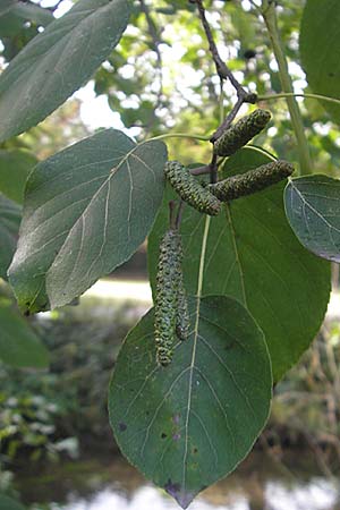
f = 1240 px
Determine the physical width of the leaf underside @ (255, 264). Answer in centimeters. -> About 8.3 cm.
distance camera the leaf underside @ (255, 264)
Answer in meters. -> It's roughly 0.510 m from the lens.
